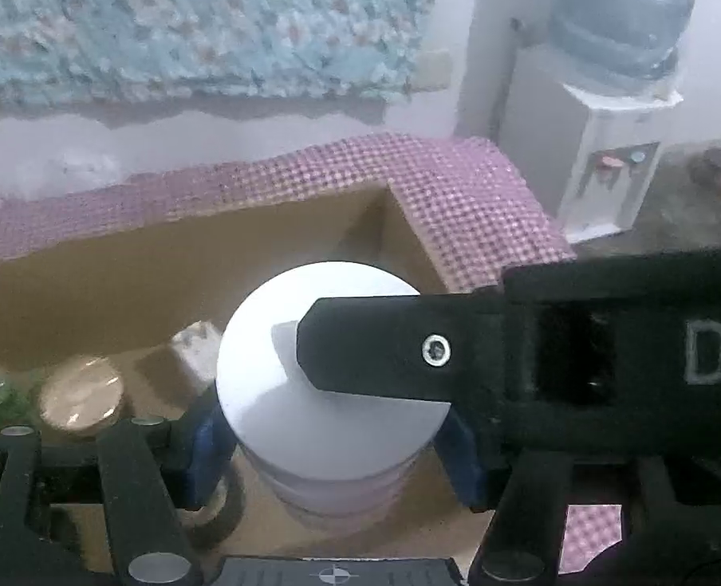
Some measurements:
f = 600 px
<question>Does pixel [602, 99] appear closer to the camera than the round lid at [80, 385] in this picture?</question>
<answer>no</answer>
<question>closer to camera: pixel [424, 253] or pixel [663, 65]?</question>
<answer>pixel [424, 253]</answer>
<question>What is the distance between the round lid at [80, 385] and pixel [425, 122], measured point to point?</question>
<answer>0.947 metres</answer>
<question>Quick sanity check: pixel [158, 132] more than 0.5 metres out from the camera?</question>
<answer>yes</answer>
